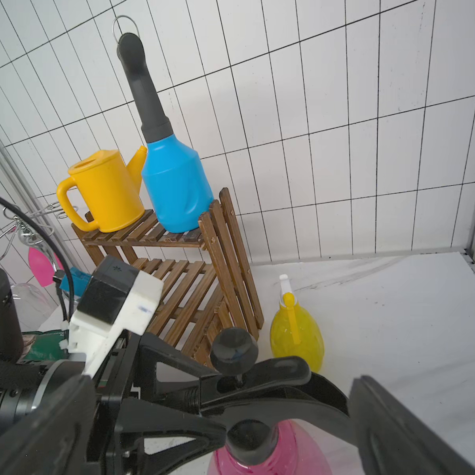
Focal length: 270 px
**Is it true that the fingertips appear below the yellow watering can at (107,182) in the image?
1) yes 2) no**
1

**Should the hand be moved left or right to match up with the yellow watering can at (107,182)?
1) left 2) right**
1

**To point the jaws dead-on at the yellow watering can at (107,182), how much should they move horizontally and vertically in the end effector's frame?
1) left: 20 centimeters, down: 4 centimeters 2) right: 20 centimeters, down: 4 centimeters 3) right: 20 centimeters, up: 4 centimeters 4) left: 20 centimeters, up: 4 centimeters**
1

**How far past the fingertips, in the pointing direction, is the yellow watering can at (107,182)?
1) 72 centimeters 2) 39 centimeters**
2

